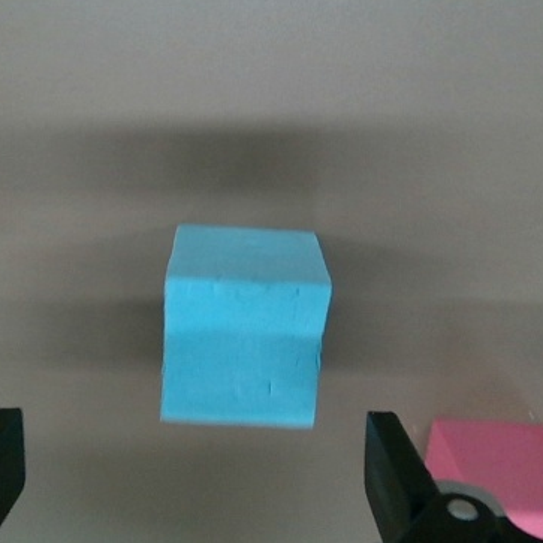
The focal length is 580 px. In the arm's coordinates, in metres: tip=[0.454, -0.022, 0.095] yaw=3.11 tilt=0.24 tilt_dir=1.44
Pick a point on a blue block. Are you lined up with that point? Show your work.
Blue block: pixel (247, 289)
Spot straight below the gripper: (206, 341)
Gap right in the image ≈ 0.014 m
Gap up in the image ≈ 0.019 m
Image right, in the arm's axes = (cos(yaw), sin(yaw)) = (cos(3.11), sin(3.11)) = (-1.000, 0.032)
Image up, in the arm's axes = (-sin(yaw), cos(yaw)) = (-0.032, -1.000)
Move = gap right × image right + gap up × image up = 0.014 × (-1.000, 0.032) + 0.019 × (-0.032, -1.000) = (-0.015, -0.019) m
New position = tip + move = (0.454, -0.022) + (-0.015, -0.019) = (0.439, -0.041) m
Length of the move = √((-0.015)² + (-0.019)²) = 0.024 m
Lined up (within 0.02 m)? 0.024 ≥ 0.02, so no
